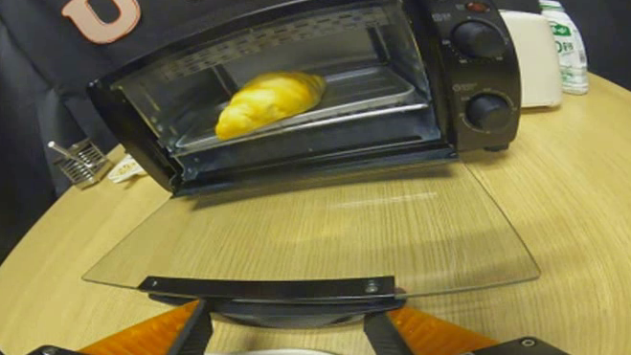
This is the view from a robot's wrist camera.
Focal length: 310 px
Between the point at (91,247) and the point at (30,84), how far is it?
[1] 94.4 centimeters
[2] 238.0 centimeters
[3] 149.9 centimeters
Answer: 1
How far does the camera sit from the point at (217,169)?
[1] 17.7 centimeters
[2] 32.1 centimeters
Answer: 2
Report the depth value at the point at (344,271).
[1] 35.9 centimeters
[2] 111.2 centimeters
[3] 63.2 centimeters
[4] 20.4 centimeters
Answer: 4
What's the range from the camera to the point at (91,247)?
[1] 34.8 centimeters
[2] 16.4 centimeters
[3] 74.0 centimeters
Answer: 1
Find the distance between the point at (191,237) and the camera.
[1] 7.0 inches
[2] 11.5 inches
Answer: 2
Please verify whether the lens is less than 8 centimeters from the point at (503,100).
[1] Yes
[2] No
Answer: 2
